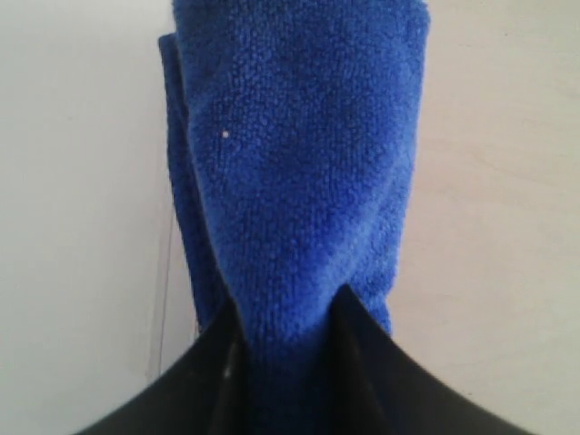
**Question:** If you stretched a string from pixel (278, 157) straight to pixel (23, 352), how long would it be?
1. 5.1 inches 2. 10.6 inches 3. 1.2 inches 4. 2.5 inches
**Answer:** 1.

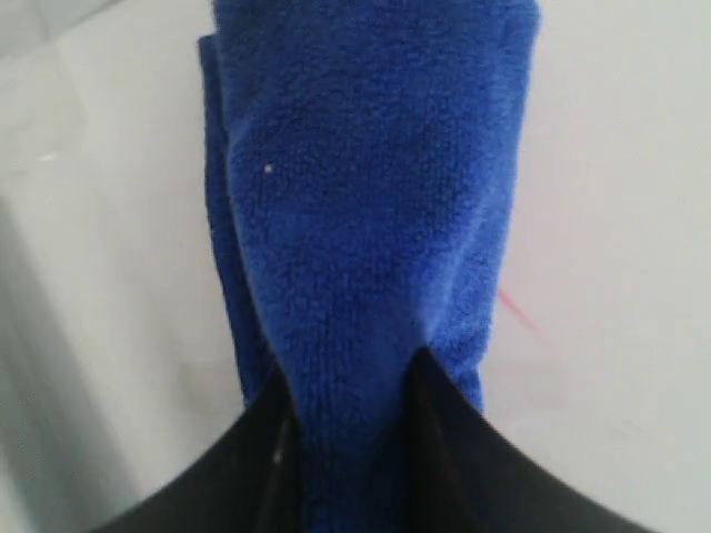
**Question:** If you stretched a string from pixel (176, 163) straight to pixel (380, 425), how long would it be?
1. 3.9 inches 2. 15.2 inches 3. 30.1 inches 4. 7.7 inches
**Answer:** 1.

